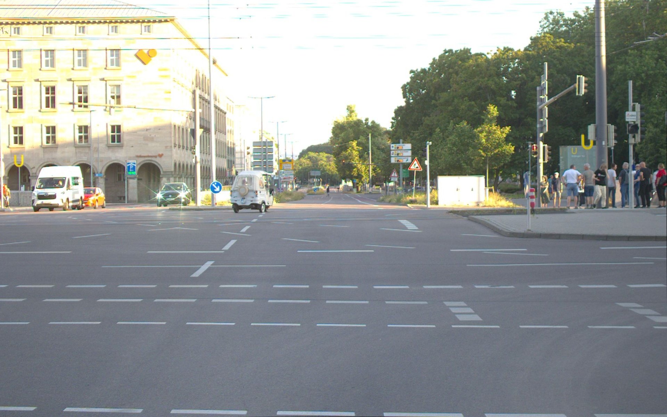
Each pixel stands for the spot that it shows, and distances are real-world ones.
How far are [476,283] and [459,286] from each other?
0.51m

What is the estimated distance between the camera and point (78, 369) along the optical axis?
9.67 meters

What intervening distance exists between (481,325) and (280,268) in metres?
7.11

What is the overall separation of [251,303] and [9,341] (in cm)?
395

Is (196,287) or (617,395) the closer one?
(617,395)

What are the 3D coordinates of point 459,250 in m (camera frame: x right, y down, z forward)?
(2.49, 0.88, 23.10)

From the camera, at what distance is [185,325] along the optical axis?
12.3 meters

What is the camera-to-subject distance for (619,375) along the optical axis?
960 centimetres

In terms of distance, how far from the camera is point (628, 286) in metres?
16.5

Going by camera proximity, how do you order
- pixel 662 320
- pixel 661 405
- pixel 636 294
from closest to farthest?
1. pixel 661 405
2. pixel 662 320
3. pixel 636 294

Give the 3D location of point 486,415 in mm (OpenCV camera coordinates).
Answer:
(1044, 1410, 7995)

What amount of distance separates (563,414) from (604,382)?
1433 millimetres

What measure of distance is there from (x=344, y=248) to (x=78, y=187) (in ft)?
162

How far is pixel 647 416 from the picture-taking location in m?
8.01

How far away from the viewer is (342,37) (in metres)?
36.0

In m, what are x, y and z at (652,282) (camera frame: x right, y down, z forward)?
(4.56, 1.10, 16.89)

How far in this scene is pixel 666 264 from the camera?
64.3ft

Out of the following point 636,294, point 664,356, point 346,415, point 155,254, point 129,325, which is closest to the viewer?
point 346,415

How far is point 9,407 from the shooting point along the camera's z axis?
8009 mm

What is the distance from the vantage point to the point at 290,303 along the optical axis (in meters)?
14.5

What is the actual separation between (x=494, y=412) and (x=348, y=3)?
28.7m

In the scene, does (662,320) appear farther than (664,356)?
Yes

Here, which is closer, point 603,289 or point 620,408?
point 620,408
